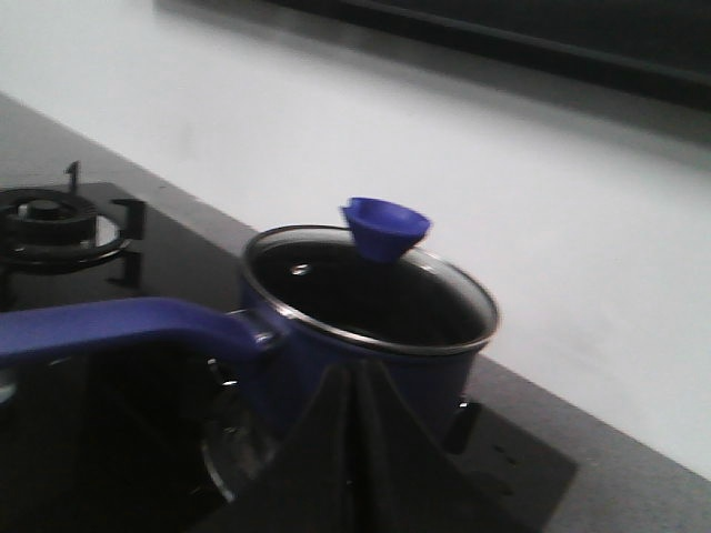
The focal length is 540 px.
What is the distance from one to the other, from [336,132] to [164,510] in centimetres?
45.7

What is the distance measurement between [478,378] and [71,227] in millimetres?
458

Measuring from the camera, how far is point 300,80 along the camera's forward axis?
2.221ft

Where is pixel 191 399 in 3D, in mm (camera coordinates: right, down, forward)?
(-118, 102, 385)

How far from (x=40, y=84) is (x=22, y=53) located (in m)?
0.08

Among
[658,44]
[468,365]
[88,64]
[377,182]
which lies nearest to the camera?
[468,365]

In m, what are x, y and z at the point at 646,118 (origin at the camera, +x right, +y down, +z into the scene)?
(0.248, -0.118, 0.475)

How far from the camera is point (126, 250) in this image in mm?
620

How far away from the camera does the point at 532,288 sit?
55.9cm

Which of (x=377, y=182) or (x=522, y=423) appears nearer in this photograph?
(x=522, y=423)

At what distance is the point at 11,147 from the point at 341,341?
78.8cm

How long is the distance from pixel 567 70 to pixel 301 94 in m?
0.33

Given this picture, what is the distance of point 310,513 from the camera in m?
0.06

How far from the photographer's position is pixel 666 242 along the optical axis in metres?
0.48

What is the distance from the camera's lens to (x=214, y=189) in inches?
31.91

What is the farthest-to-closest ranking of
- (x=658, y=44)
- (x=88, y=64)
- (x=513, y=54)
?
(x=88, y=64)
(x=513, y=54)
(x=658, y=44)

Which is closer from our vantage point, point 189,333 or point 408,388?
point 189,333

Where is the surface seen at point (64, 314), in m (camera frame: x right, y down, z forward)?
(-0.117, 0.024, 0.218)

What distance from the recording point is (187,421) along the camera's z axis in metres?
0.40

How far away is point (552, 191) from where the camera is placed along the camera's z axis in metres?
0.53

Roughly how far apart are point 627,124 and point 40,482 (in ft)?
1.70

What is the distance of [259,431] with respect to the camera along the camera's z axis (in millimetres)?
381

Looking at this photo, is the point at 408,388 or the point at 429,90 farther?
the point at 429,90
